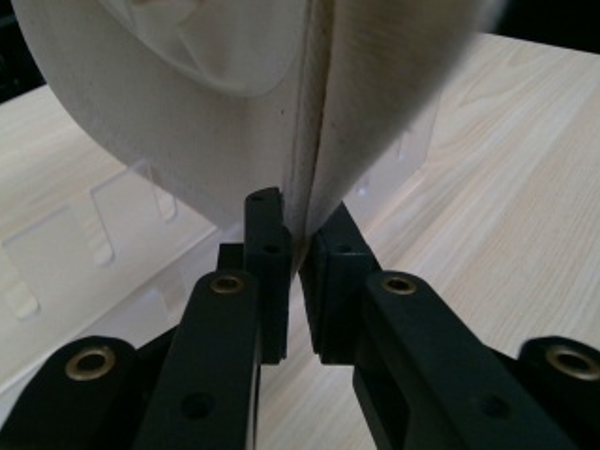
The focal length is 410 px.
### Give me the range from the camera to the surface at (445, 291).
20.7 cm

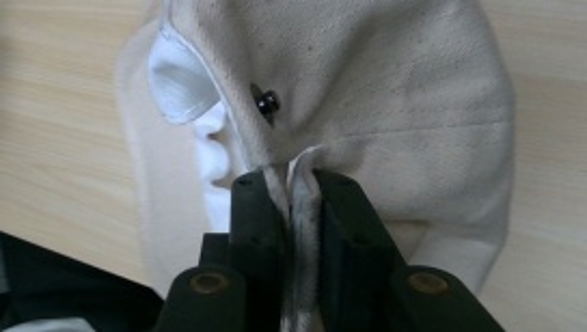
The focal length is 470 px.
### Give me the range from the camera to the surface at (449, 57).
14.4 cm

